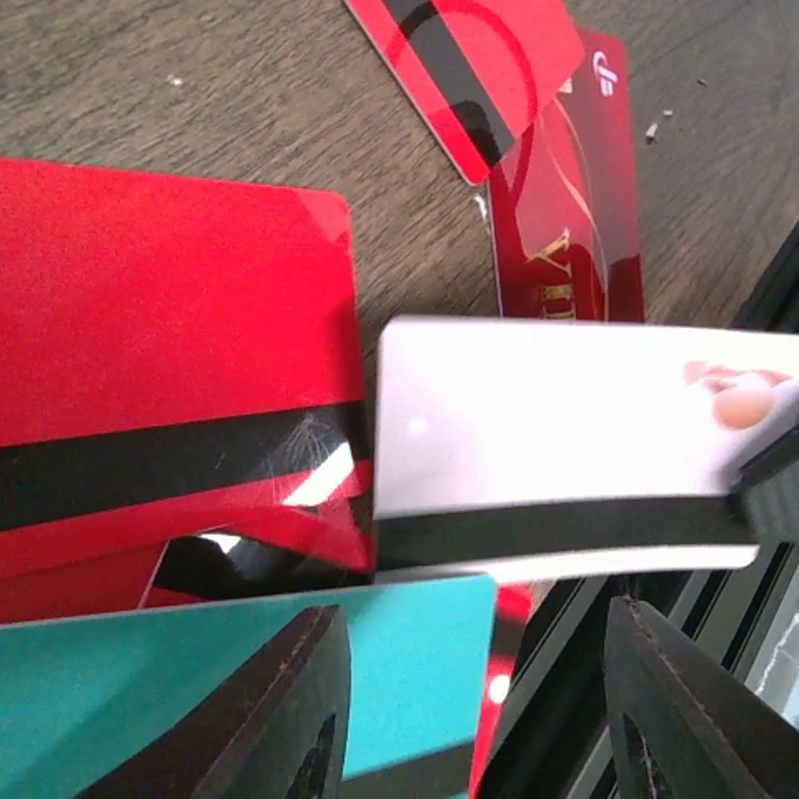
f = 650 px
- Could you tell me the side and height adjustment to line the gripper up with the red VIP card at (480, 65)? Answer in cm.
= right: 0.1 / up: 7.9
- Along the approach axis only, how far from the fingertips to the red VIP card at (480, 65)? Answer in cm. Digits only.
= 8.1
